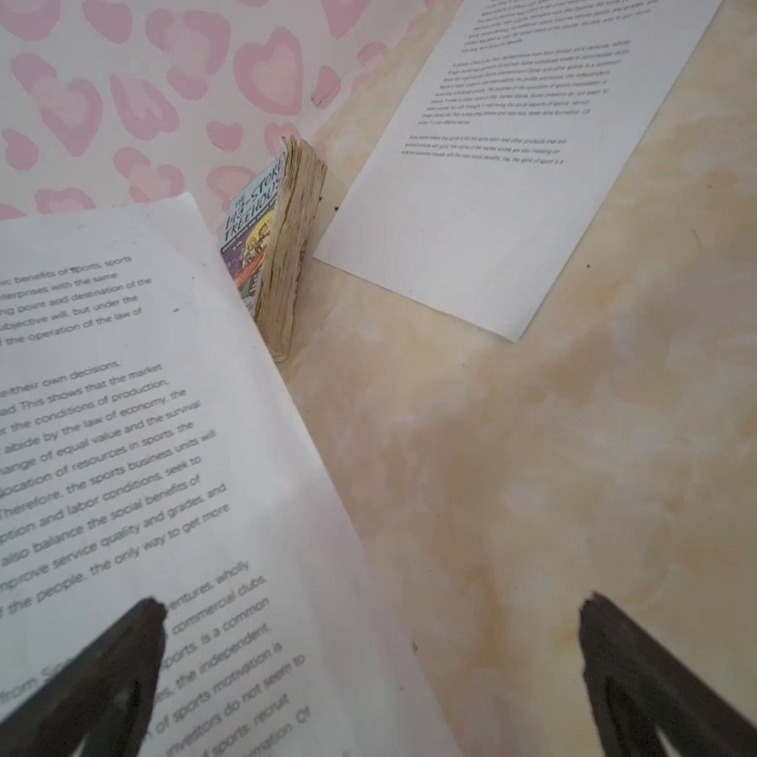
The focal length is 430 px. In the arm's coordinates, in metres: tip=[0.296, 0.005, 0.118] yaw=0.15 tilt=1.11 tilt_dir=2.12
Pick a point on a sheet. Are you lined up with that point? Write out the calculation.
Sheet: pixel (542, 85)
Where the gripper would land if lowered straight down: (533, 623)
Gap right in the picture ≈ 0.062 m
Gap up in the picture ≈ 0.287 m
Picture right, in the arm's axes = (cos(yaw), sin(yaw)) = (cos(0.15), sin(0.15)) = (0.989, 0.149)
Picture up, in the arm's axes = (-sin(yaw), cos(yaw)) = (-0.149, 0.989)
Move = gap right × picture right + gap up × picture up = 0.062 × (0.989, 0.149) + 0.287 × (-0.149, 0.989) = (0.019, 0.293) m
Target = tip + move = (0.296, 0.005) + (0.019, 0.293) = (0.315, 0.298) m
Length of the move = √(0.019² + 0.293²) = 0.294 m
Lined up (within 0.02 m)? 0.294 ≥ 0.02, so no
